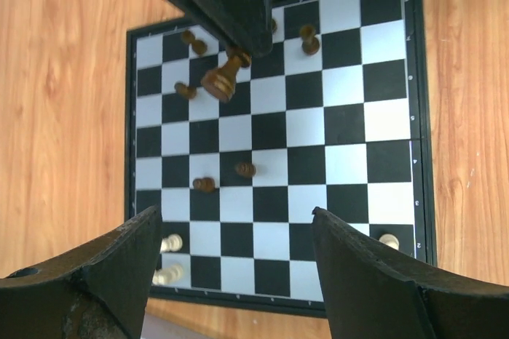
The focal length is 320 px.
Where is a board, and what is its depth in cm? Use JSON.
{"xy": [323, 120], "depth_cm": 29.3}
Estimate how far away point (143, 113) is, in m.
0.366
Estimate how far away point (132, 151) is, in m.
0.369
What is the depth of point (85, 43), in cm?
43.2
